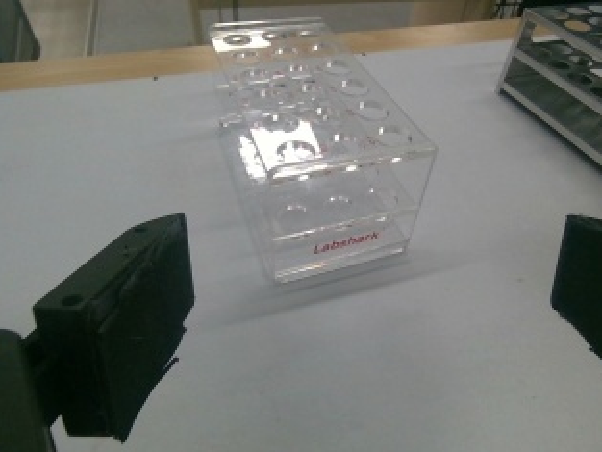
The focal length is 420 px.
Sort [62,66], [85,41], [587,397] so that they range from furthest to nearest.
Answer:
[85,41] → [62,66] → [587,397]

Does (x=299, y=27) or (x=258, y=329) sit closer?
(x=258, y=329)

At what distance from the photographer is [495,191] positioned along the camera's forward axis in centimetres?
27.7

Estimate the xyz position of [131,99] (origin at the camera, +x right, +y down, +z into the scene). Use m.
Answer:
(-0.135, -0.102, 0.344)

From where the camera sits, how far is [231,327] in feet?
0.666

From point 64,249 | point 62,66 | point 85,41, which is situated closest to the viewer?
point 64,249

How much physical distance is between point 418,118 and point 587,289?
0.274 meters

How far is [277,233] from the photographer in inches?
7.82

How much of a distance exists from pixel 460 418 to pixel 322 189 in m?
0.116

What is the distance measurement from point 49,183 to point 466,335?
26.2cm

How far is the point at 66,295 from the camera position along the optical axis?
0.064 m

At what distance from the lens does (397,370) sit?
0.189 meters

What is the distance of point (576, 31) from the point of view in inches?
11.51

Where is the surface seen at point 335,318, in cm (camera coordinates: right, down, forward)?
(1.7, 4.6, 20.7)

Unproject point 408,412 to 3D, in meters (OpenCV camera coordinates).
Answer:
(0.046, 0.080, 0.175)

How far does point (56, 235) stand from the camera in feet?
0.795

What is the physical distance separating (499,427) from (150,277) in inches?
6.45

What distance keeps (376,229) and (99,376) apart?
0.169 m

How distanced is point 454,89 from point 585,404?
28.4 cm

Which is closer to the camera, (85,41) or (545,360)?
(545,360)

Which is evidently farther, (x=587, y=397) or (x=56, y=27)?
(x=56, y=27)

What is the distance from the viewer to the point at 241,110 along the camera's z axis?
209 mm

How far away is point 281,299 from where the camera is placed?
0.703ft
